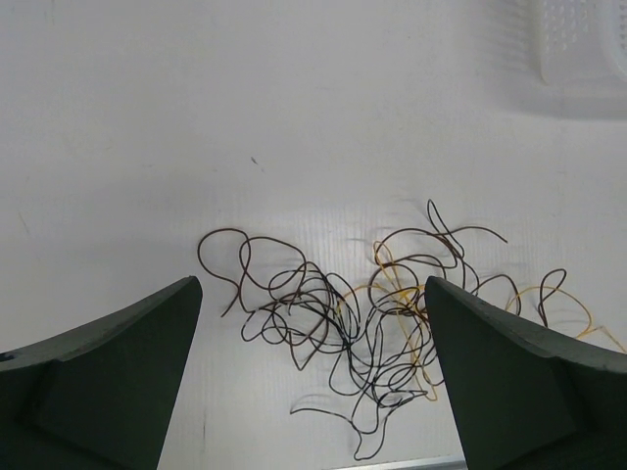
| the spot at column 439, row 175 depth (from camera) (metres) | 0.352 |
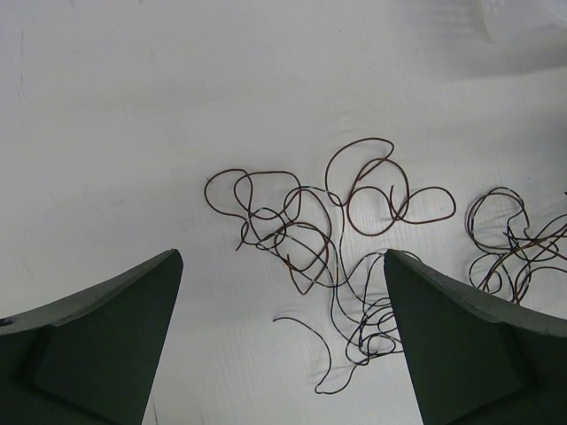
| the spot at column 43, row 95 depth (from camera) (metres) | 0.312 |
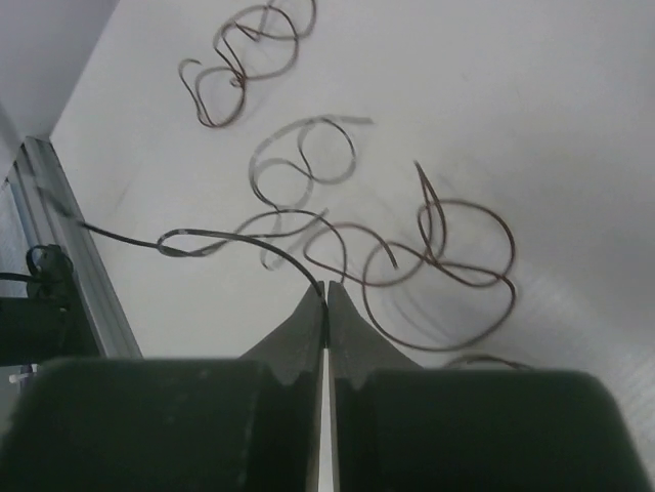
| the spot at column 278, row 336 depth (from camera) (metres) | 0.094 |
